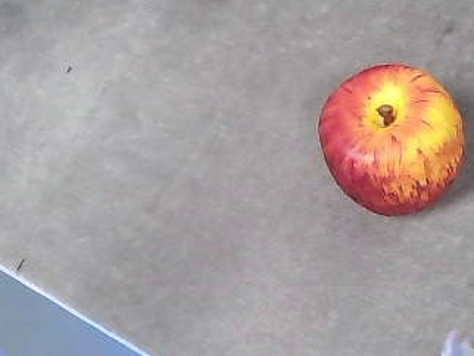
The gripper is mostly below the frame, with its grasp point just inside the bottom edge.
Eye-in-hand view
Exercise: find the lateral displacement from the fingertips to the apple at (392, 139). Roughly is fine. 3 in to the right
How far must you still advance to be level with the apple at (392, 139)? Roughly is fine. 8 in
